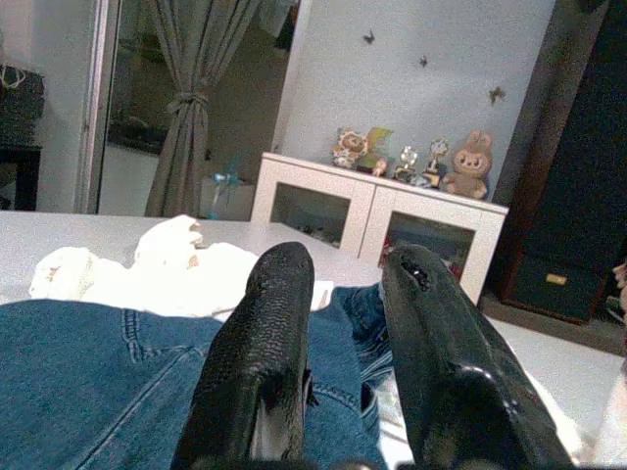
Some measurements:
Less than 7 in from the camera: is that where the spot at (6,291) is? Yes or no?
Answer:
No.
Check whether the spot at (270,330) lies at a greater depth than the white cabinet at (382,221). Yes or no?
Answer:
No.
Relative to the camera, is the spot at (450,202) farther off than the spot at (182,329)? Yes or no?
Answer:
Yes.
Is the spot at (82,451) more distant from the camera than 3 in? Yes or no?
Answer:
Yes.
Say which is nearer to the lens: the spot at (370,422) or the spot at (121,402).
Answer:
The spot at (121,402).
